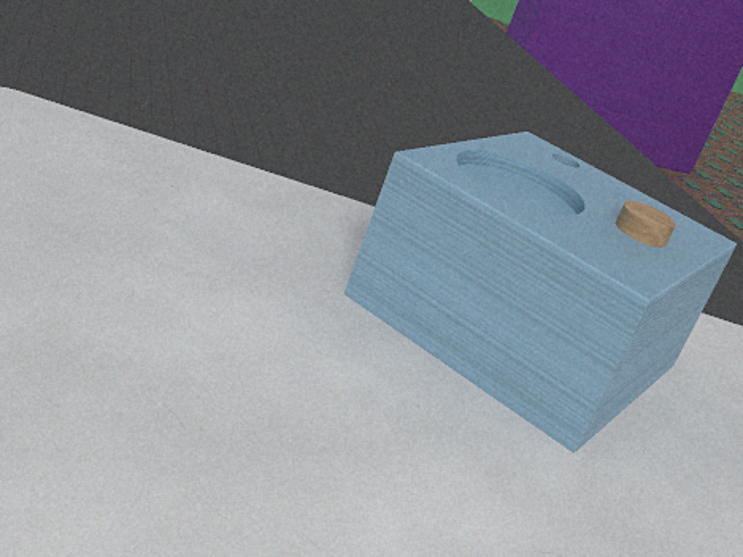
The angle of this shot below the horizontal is 27°.
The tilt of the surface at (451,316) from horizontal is 90°.
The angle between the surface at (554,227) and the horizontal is 0°.
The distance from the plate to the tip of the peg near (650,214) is 0.7 centimetres.
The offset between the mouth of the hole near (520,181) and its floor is 0.6 centimetres.
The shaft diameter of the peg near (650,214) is 1.7 centimetres.
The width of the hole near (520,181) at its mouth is 4.5 centimetres.
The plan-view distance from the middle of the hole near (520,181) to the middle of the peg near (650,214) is 4.2 centimetres.
